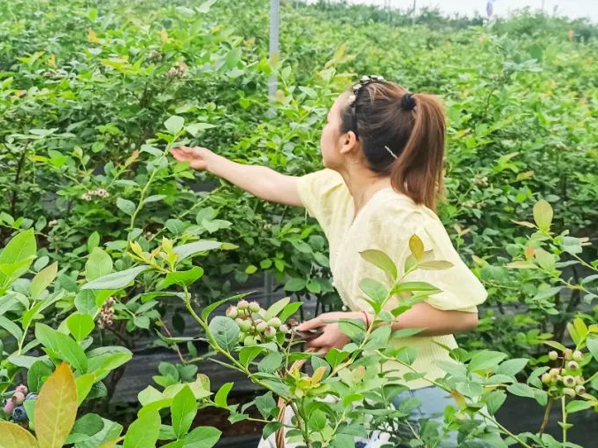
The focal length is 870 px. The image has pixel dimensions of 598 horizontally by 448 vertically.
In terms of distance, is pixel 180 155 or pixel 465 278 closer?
pixel 465 278

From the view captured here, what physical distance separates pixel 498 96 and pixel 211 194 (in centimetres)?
130

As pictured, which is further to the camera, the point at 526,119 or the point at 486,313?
the point at 526,119

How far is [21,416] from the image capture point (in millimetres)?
1011

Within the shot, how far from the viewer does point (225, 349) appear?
1073mm

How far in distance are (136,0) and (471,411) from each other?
453 inches

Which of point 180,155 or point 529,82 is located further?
point 529,82

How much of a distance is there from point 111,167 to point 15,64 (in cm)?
233

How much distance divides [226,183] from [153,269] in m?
0.90

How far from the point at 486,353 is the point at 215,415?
179cm

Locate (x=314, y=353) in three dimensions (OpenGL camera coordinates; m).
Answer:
(0.02, -0.18, -1.18)

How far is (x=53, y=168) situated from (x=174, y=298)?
423 mm

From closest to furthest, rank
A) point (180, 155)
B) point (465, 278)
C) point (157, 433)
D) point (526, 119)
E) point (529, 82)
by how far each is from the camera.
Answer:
1. point (157, 433)
2. point (465, 278)
3. point (180, 155)
4. point (526, 119)
5. point (529, 82)

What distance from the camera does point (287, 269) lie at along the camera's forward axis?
2188 mm

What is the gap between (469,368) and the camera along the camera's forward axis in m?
1.14

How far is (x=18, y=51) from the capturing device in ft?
13.7

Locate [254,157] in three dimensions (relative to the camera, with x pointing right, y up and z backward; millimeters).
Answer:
(-125, 185, -2425)

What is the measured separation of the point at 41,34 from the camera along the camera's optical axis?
14.9ft

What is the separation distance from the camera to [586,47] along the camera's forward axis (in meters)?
13.4

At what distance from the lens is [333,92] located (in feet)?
9.70

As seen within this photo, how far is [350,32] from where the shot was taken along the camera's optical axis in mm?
9153

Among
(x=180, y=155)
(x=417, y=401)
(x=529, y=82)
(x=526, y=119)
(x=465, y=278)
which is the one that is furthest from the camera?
(x=529, y=82)

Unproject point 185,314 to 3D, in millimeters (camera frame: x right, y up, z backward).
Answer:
(-327, -260, -2490)
